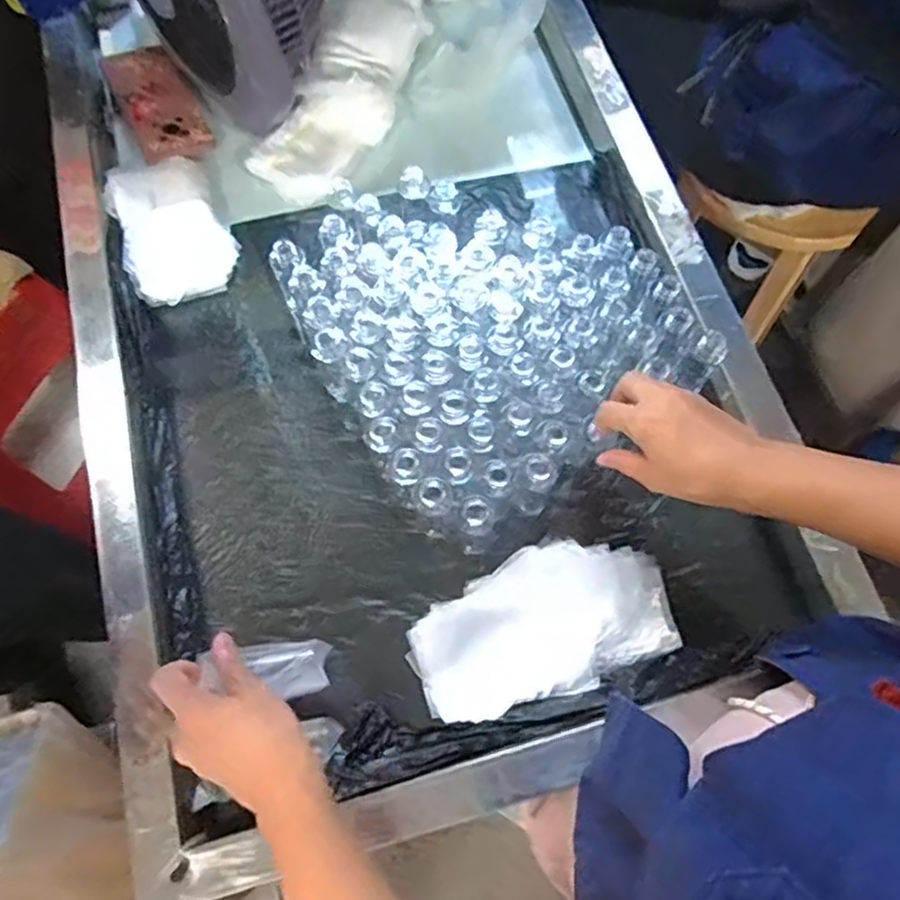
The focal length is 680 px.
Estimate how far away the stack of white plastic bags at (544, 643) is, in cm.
58.0
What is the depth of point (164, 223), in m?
0.696
